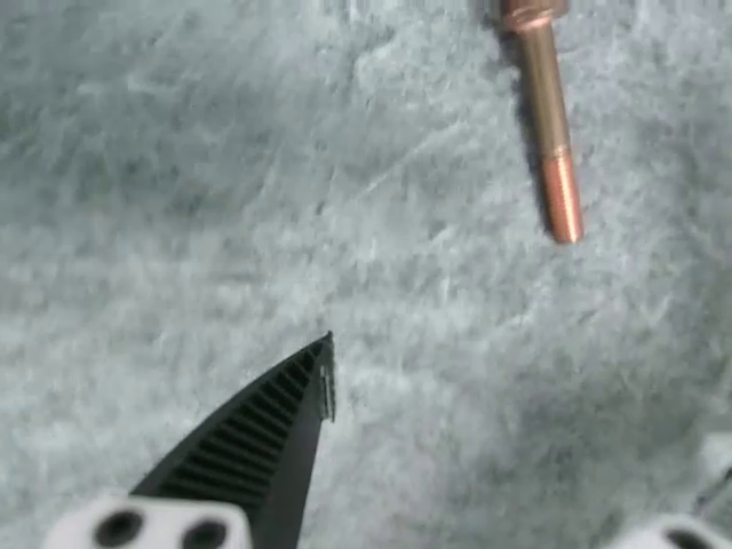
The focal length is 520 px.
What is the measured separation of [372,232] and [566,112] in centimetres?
7.1

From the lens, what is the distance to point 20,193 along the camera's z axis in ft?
0.51

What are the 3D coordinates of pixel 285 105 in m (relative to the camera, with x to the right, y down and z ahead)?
(-0.025, -0.050, 0.156)

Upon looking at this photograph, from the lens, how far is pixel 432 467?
0.582 ft

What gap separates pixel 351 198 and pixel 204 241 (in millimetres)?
48

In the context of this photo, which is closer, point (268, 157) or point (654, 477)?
point (268, 157)

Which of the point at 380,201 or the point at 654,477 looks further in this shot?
the point at 654,477

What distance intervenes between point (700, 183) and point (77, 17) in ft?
0.65

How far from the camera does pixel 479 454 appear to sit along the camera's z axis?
0.18 metres

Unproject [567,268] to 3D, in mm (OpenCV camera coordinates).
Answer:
(66, -2, 169)

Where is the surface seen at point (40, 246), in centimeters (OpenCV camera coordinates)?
(-9.8, -0.8, 15.6)

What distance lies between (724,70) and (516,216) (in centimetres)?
8.1

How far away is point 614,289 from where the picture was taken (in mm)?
171

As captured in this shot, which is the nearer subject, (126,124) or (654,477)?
(126,124)

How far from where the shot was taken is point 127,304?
161 mm

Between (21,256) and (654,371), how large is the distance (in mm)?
207

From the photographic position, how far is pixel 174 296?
0.16 metres

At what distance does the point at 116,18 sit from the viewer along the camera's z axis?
0.492 ft

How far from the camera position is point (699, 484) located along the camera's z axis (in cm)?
18.3

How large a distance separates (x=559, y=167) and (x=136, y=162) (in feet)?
0.42

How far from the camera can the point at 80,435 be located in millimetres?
167
